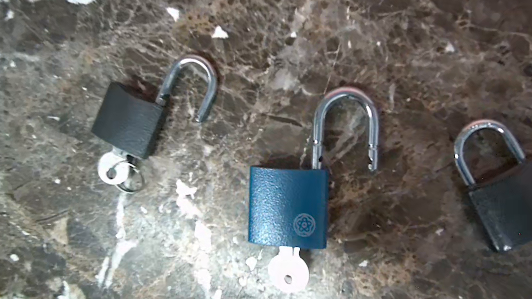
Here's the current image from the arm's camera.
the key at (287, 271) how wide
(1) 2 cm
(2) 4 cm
1
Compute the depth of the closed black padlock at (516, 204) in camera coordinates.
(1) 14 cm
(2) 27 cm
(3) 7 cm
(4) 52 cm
1
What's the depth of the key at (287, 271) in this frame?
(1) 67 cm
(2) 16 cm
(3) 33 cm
2
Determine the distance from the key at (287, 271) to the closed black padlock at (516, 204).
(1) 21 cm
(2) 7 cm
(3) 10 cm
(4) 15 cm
3
